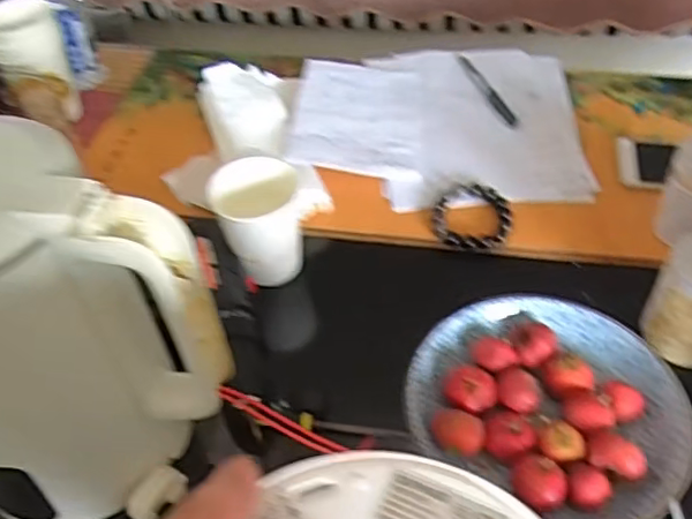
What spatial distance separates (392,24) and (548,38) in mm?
277

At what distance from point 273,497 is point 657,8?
3.804 feet

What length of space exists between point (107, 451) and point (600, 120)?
0.538 meters

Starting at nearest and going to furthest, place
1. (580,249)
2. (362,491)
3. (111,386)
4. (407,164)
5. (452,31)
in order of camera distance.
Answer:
(362,491) → (111,386) → (580,249) → (407,164) → (452,31)

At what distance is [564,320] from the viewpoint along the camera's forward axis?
49.5cm

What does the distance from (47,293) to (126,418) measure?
11.8 centimetres

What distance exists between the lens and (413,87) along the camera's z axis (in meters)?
0.727

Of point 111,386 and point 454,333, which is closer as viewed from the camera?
point 111,386

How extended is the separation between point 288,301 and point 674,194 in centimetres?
33.3

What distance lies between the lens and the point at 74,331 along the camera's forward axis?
1.197 ft

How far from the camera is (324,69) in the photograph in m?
0.747

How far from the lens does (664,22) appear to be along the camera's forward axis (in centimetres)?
113.5

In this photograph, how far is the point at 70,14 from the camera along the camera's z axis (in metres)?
0.724

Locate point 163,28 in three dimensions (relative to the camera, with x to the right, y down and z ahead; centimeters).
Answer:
(-35.1, -44.4, 130.8)

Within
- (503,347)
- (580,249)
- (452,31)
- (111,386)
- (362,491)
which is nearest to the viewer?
(362,491)

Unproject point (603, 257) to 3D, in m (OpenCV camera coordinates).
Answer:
(0.213, -0.001, 0.564)

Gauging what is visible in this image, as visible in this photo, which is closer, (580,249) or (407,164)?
(580,249)

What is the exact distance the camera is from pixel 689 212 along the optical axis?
536mm

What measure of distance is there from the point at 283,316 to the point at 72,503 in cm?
23.9

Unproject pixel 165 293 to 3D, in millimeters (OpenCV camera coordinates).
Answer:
(-88, 17, 333)

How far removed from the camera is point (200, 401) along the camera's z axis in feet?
1.320

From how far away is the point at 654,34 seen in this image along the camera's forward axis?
3.767 ft

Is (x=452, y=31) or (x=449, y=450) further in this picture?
(x=452, y=31)
